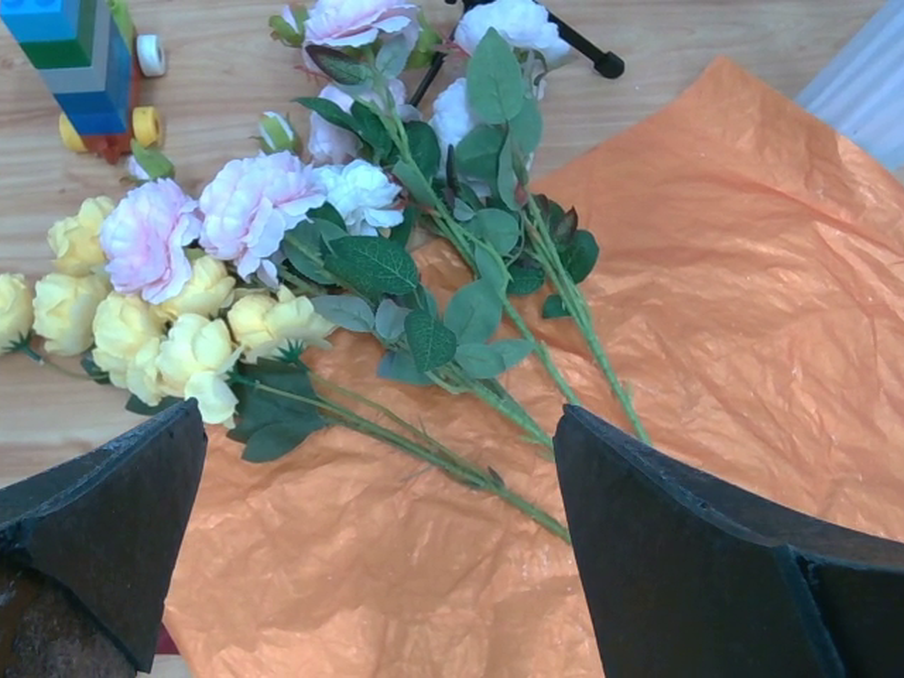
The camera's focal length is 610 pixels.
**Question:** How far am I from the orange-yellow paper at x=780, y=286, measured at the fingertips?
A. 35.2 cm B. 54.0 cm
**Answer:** A.

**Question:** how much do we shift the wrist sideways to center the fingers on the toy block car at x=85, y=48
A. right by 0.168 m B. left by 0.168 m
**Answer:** B.

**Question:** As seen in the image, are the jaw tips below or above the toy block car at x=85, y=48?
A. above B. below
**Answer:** B.

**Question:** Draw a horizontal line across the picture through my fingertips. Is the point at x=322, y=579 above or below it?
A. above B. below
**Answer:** B.

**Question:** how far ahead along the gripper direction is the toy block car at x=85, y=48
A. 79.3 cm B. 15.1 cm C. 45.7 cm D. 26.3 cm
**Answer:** D.

